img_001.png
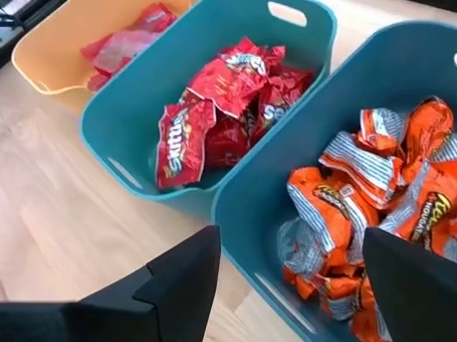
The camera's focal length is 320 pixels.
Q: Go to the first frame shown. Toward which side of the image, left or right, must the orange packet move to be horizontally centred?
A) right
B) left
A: B
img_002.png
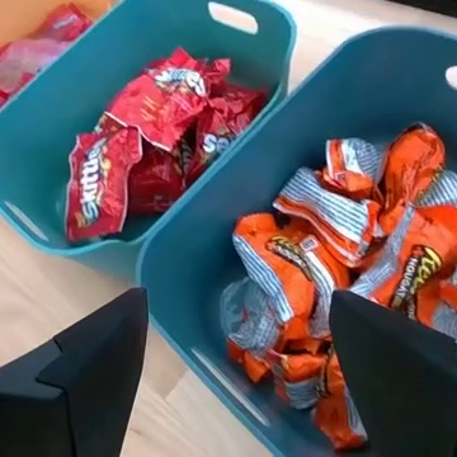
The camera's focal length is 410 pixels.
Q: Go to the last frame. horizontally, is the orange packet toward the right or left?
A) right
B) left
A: A
